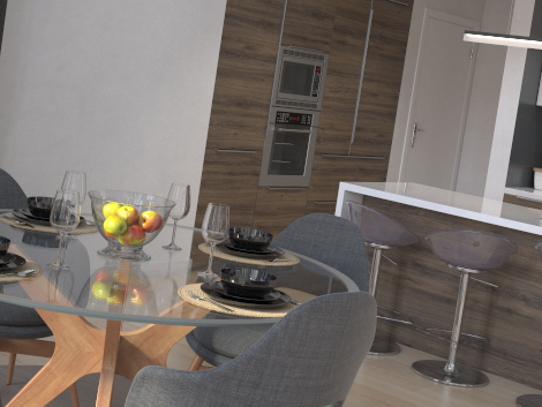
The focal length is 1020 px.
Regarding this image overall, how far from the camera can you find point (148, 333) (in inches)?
129

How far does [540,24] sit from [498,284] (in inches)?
97.1

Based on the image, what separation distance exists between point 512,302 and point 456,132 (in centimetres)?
402

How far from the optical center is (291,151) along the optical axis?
1332 cm

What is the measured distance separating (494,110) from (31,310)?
6.30 m

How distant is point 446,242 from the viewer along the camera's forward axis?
16.9ft

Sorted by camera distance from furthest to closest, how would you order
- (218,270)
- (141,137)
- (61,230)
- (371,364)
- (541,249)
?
(141,137) → (371,364) → (541,249) → (218,270) → (61,230)

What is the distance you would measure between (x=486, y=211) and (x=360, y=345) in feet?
9.28

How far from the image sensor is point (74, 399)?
3.86m

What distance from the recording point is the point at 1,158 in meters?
5.48

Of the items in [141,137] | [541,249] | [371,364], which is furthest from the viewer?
[141,137]

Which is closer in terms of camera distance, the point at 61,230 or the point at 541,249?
the point at 61,230

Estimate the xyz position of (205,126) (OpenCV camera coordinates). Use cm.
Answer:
(-42, -50, 665)

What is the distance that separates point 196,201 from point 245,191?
0.48 m

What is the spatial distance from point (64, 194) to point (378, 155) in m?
5.60

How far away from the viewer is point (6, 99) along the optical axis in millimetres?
5424

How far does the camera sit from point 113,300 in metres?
2.68

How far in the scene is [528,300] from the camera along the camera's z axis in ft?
17.5

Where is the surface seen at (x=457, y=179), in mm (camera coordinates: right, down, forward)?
(1718, -225, 9397)

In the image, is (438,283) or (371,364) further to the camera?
(438,283)

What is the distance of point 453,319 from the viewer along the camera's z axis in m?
5.32

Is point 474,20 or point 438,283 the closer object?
point 438,283

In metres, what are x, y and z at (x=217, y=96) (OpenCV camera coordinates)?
(-0.35, -0.70, 6.68)
